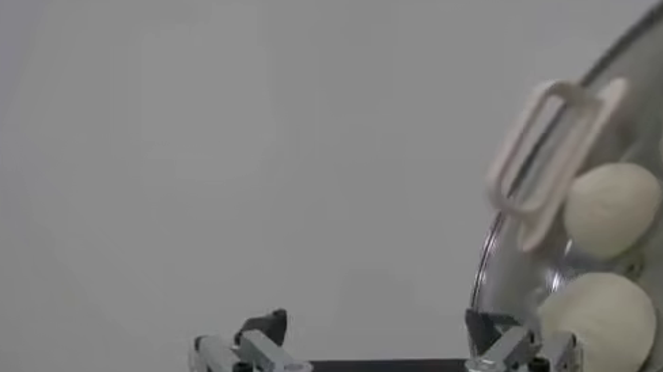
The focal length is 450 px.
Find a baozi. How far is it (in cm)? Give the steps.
Location: (613, 209)
Endpoints: (573, 242), (645, 170)
Apparent size = √((645 − 573)² + (242 − 170)²) = 102 px
Actual size ≈ 7.4 cm
Depth = focal length × actual size / apparent size = 450 × 7.4 / 102 = 32.6 cm
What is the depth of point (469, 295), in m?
0.609
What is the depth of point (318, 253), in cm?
60.4
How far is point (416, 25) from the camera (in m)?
0.574
